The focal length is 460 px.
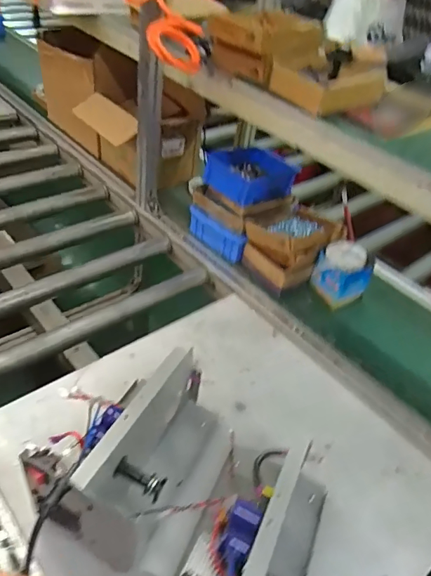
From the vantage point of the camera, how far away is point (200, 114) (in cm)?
118.1

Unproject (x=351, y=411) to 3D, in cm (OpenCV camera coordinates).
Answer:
(24.2, 22.2, 83.0)

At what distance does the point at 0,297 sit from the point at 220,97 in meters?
0.60

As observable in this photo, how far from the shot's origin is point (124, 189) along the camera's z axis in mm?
1360

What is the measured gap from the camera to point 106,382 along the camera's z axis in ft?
2.69

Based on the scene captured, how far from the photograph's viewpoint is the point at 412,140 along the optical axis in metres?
0.75

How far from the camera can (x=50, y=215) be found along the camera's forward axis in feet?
4.16

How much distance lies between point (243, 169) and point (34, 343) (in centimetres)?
61.1

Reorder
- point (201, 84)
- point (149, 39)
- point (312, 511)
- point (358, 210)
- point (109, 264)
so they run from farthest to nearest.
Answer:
point (358, 210) > point (109, 264) > point (201, 84) > point (149, 39) > point (312, 511)

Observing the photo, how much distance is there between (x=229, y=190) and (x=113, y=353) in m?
0.47

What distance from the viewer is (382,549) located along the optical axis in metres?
0.66

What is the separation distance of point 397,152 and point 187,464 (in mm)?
568

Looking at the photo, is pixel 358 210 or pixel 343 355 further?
pixel 358 210

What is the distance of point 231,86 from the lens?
35.39 inches

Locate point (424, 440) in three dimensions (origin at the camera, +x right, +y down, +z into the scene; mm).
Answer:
(364, 267, 812)

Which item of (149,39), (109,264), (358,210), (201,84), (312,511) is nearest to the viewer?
(312,511)

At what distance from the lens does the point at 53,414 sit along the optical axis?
74.6cm

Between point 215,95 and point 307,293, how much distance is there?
473mm

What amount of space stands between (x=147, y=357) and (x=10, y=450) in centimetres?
27.9

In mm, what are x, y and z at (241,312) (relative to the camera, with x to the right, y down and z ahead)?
(55, 53, 987)

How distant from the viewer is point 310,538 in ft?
2.10

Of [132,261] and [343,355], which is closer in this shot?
[343,355]

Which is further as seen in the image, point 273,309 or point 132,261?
point 132,261
